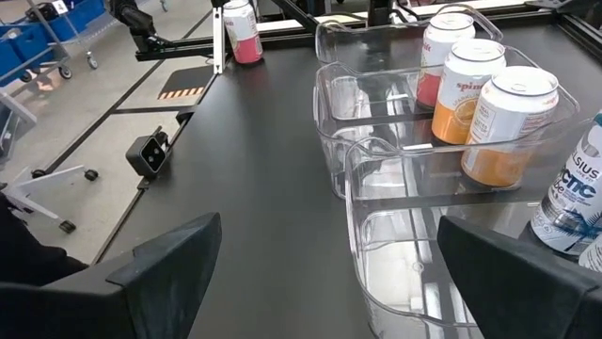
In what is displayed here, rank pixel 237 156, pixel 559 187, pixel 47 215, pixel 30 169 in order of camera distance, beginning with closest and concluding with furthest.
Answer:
1. pixel 559 187
2. pixel 237 156
3. pixel 47 215
4. pixel 30 169

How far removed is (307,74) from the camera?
2.091 ft

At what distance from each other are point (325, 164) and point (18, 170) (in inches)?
98.41

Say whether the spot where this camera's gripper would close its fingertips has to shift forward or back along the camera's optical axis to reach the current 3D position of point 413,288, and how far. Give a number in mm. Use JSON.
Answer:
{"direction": "forward", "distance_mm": 180}

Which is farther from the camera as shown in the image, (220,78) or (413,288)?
(220,78)

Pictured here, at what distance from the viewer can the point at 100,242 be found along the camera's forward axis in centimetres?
146.4

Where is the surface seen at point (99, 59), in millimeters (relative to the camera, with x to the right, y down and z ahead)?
(-2261, -1238, 3378)

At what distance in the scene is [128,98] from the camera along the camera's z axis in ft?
8.42

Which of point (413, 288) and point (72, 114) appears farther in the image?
point (72, 114)

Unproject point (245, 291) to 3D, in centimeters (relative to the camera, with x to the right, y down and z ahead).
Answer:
(-5.8, 12.4, 31.3)

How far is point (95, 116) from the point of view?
2419 mm

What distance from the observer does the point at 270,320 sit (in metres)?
0.29

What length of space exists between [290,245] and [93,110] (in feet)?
9.19

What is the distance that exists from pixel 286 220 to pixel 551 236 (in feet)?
0.88

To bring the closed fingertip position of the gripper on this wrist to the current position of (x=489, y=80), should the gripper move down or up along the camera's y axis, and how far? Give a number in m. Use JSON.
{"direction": "up", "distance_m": 0.111}

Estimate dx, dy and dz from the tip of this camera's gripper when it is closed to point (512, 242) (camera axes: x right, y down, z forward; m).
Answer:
(0.046, 0.001, -0.028)

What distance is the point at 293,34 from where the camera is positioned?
776 millimetres

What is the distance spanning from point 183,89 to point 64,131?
94.2 cm

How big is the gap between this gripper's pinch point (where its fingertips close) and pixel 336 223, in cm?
25.4

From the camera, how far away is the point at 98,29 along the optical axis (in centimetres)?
351.5

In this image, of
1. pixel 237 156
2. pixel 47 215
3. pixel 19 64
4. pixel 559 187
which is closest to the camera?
pixel 559 187

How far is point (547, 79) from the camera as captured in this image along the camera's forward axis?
0.29m

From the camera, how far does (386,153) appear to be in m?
0.32

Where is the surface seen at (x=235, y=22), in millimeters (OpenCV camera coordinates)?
(-143, -321, 657)

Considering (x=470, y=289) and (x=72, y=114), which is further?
(x=72, y=114)

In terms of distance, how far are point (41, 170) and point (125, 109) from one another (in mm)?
723

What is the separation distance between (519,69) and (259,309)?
0.35 m
